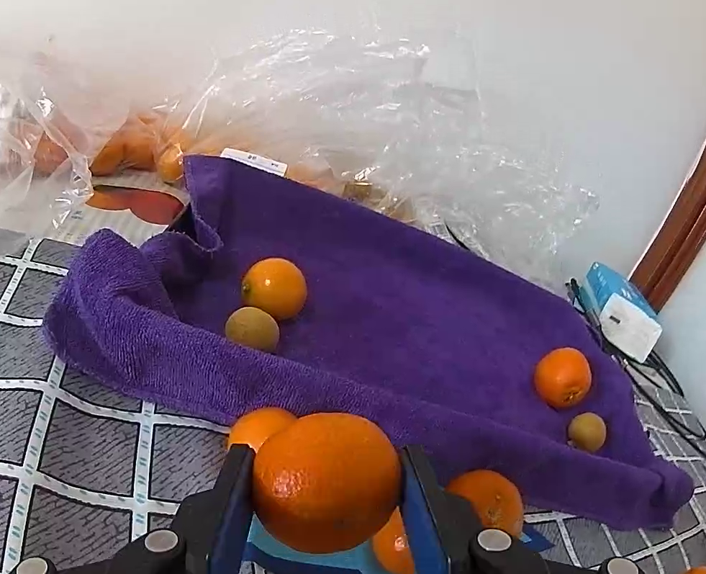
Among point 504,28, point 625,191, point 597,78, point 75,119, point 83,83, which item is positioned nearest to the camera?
point 75,119

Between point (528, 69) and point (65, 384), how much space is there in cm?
52.2

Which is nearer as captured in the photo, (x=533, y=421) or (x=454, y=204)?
(x=533, y=421)

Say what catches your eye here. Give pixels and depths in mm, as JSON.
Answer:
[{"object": "round orange", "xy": [325, 480], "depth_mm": 94}]

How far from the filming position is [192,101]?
34.0cm

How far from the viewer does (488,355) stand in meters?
0.30

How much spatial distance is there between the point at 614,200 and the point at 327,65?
45.1cm

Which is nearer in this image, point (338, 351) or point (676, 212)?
point (338, 351)

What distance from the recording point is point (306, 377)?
0.16 metres

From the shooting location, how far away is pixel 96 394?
6.04 inches

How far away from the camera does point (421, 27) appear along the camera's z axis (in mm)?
400

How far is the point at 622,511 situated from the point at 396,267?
24.2 cm

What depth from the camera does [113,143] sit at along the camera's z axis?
0.31 m

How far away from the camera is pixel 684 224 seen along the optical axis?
55.8 cm

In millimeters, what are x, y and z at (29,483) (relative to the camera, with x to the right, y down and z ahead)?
(-107, 62, 107)

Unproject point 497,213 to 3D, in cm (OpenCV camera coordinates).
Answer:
(15.2, -8.0, 44.8)

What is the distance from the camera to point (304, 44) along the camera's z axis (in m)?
0.34

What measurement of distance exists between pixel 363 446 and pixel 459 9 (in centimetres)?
45.9
